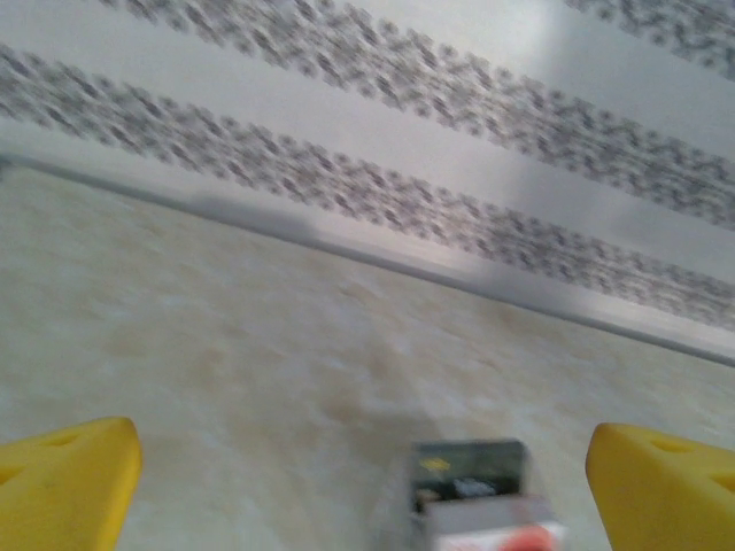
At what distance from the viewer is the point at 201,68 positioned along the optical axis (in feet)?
1.386

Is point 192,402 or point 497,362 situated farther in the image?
point 497,362

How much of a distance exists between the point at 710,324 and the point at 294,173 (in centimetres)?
61.5

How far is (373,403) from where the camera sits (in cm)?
37.8

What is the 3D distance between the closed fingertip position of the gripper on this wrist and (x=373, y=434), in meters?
0.275

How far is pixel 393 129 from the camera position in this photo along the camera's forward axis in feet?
1.513

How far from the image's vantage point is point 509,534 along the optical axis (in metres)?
0.255

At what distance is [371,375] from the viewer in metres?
0.399

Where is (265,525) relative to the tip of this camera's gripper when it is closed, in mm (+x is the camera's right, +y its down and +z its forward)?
(-59, 118, 183)

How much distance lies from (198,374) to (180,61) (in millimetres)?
290

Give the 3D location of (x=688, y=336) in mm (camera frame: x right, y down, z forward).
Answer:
(476, 84, 647)

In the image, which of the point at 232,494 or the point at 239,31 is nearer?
the point at 232,494

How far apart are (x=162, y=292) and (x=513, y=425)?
336 millimetres

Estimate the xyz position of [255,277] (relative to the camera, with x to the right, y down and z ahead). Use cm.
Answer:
(-10.3, -0.2, 44.6)

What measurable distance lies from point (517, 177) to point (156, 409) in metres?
0.417

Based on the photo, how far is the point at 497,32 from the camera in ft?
1.343

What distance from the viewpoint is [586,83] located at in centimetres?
43.6

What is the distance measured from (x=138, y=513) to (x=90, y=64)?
1.287 ft

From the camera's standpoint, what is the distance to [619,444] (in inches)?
3.29

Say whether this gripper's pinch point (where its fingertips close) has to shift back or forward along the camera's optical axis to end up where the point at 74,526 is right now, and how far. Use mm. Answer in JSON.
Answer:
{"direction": "back", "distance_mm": 19}

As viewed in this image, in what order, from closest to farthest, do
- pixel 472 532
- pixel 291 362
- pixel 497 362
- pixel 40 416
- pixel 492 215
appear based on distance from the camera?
pixel 472 532
pixel 40 416
pixel 291 362
pixel 497 362
pixel 492 215

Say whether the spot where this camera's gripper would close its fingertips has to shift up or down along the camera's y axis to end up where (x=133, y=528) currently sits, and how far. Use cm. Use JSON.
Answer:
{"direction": "down", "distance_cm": 10.7}

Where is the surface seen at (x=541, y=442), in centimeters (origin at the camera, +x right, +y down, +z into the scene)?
(16.5, 14.8, 40.8)

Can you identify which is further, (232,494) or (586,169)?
(586,169)

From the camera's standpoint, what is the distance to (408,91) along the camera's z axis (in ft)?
1.441

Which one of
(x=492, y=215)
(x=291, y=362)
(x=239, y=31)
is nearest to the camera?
(x=291, y=362)

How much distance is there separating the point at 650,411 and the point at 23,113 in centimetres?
72.9
